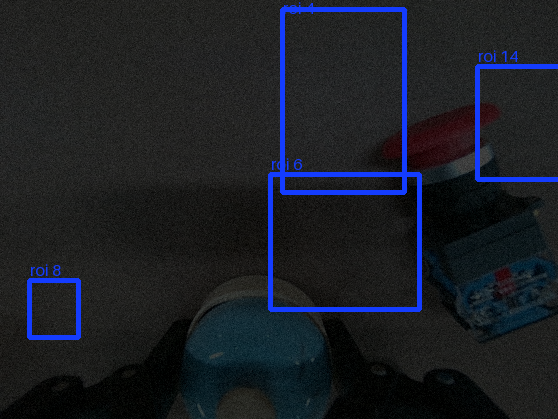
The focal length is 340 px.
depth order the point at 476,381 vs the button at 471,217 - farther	point at 476,381
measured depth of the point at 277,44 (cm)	13.1
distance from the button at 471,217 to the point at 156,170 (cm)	12.0
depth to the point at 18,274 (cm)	14.9
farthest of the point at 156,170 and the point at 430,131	point at 156,170
